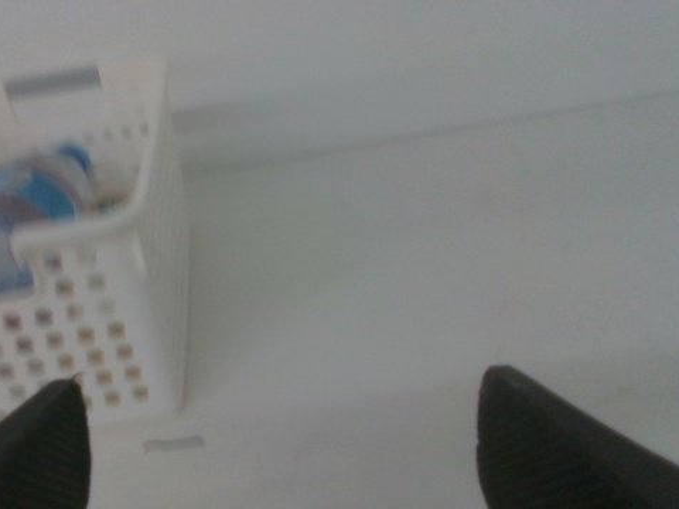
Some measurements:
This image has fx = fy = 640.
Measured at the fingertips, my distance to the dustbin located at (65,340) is 20.3 centimetres.
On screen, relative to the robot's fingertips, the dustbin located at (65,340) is higher.
